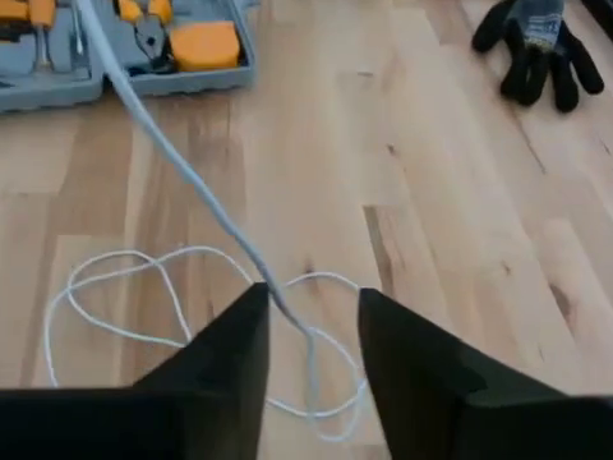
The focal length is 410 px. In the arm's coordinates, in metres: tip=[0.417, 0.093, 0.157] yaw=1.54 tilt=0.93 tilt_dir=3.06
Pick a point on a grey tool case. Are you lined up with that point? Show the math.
Grey tool case: at (10, 84)
Going straight down, the gripper lands at: (277, 409)
Error right in the image ≈ -0.208 m
Error up in the image ≈ 0.222 m
Image right, in the arm's axes = (cos(yaw), sin(yaw)) = (cos(1.54), sin(1.54)) = (0.031, 1.000)
Image up, in the arm's axes = (-sin(yaw), cos(yaw)) = (-1.000, 0.031)
Move = error right * image right + error up * image up = -0.208 * (0.031, 1.000) + 0.222 * (-1.000, 0.031) = (-0.228, -0.201) m
Target = tip + move = (0.417, 0.093) + (-0.228, -0.201) = (0.189, -0.108) m
Distance to move = sqrt((-0.228)^2 + (-0.201)^2) = 0.304 m
Lined up (within 0.02 m)? 0.304 >= 0.02, so no
